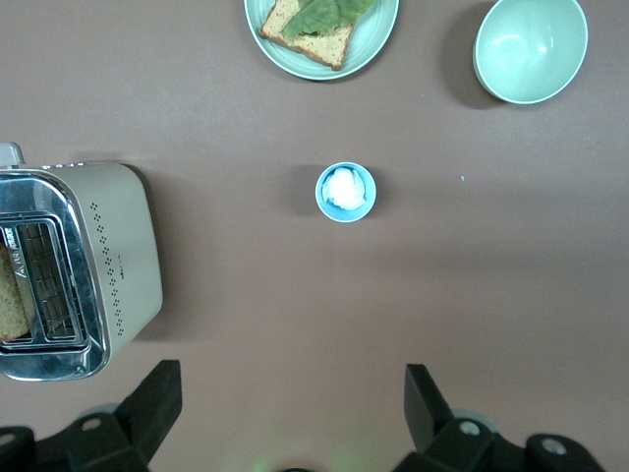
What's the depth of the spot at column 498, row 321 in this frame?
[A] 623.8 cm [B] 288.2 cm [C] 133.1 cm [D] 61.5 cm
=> D
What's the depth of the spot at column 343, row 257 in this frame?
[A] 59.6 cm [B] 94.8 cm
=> A
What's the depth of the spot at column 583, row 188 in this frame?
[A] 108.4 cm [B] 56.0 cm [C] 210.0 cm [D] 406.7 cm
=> B
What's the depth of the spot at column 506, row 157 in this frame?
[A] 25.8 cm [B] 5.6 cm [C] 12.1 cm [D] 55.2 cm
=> D
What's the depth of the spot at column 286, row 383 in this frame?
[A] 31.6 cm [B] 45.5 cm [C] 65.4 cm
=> C
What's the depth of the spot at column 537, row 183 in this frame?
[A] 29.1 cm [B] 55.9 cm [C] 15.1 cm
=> B
